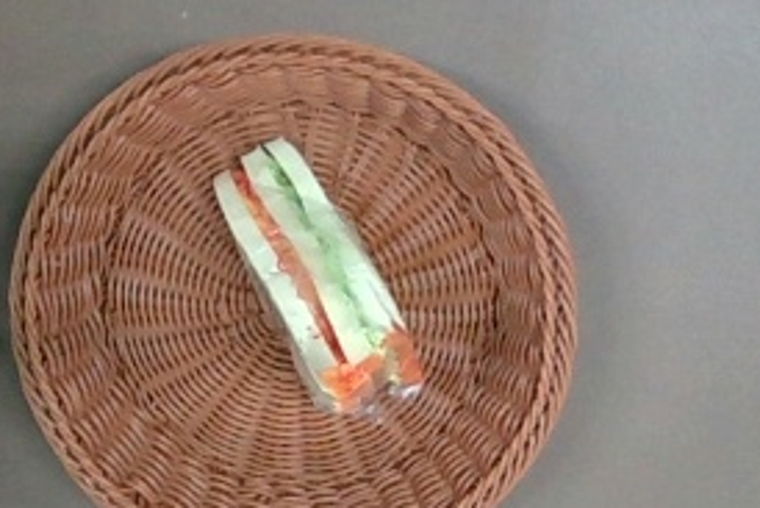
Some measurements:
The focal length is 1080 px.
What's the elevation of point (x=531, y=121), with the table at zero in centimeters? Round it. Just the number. 0
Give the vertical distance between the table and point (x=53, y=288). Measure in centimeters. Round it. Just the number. 4
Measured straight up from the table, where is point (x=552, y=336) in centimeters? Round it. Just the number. 6
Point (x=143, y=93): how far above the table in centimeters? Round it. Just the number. 5
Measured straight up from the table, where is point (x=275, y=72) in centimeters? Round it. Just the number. 4
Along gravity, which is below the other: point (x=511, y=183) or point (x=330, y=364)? point (x=511, y=183)
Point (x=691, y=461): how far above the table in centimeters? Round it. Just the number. 0
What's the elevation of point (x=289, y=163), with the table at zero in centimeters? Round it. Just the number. 4
